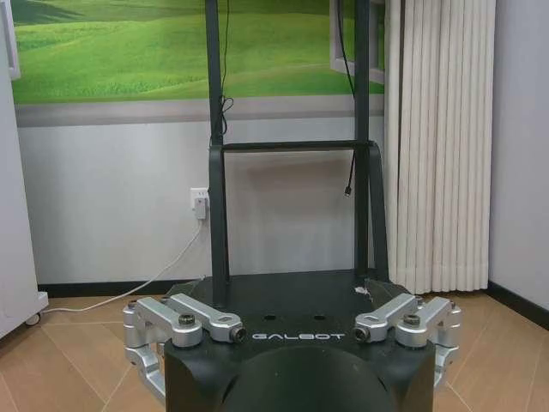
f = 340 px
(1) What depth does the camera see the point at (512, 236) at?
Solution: Close to 45.2 in.
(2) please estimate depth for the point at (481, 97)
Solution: About 45.8 in from the camera.
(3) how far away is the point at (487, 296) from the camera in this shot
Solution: It's roughly 49.7 in from the lens.
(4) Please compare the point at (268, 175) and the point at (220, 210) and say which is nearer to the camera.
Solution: The point at (220, 210) sits closer.
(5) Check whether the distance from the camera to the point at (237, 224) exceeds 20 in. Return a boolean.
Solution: True
